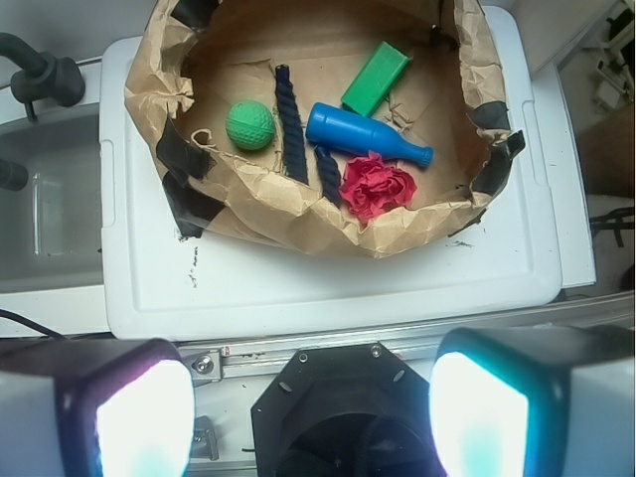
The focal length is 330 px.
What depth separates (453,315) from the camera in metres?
0.284

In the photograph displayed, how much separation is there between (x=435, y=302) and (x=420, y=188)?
4.00 inches

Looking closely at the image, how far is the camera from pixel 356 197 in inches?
10.69

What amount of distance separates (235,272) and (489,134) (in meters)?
0.219

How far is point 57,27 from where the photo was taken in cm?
28.7

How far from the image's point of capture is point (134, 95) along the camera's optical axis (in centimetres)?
21.0

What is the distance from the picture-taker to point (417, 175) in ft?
0.955

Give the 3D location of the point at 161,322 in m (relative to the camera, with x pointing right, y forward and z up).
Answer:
(-0.126, 0.289, -0.071)

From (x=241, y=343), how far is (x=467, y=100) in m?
0.255

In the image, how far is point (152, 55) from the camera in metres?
0.200

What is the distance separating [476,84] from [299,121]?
0.145 m

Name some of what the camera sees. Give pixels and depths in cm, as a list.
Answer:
- green block [376, 79]: 28.1 cm
- white lid [327, 282]: 28.8 cm

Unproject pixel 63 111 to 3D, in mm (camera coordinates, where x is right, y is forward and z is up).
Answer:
(-256, 330, 141)

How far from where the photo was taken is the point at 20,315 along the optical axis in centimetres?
30.9

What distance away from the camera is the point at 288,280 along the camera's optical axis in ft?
0.949

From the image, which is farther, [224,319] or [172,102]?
[224,319]

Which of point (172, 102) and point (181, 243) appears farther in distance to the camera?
point (181, 243)
